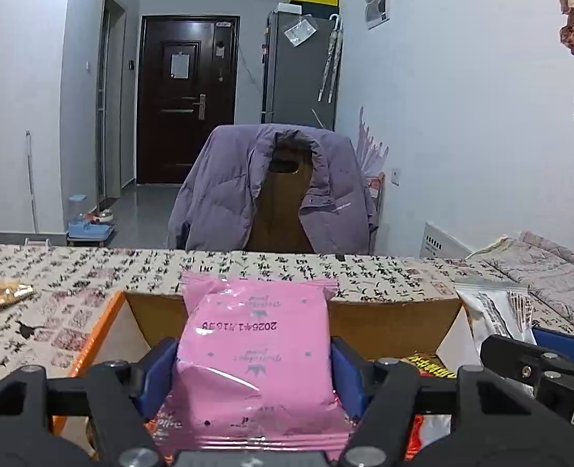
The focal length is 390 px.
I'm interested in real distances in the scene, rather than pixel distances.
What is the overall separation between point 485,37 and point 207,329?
139.9cm

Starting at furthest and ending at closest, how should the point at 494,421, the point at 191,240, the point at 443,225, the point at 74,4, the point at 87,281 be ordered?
the point at 74,4, the point at 443,225, the point at 191,240, the point at 87,281, the point at 494,421

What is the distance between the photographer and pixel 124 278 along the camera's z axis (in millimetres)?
485

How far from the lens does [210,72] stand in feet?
14.006

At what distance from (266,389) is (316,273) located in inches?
17.36

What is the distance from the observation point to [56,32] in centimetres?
200.2

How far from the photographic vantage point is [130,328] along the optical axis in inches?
11.75

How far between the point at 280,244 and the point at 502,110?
842mm

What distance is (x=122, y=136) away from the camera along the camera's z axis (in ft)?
12.529

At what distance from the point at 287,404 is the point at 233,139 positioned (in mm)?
1068

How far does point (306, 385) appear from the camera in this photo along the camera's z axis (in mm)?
124

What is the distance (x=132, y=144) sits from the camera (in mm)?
4331

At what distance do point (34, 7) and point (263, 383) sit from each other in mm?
2918

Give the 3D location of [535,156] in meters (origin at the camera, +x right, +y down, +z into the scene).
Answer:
(0.713, -0.224, 0.934)

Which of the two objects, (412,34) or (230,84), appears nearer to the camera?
(412,34)

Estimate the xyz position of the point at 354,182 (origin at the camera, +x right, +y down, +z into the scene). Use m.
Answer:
(0.207, -0.156, 1.173)

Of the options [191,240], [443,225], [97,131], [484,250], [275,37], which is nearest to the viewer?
[484,250]

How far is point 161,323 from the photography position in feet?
1.045

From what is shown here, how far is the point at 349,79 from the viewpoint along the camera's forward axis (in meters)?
2.594

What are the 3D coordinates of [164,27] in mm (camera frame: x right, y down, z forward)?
(-1397, -2455, 3988)

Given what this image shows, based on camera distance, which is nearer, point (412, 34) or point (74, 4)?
point (412, 34)

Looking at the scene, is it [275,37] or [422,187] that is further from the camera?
[275,37]

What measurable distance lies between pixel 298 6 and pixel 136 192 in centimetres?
256.9
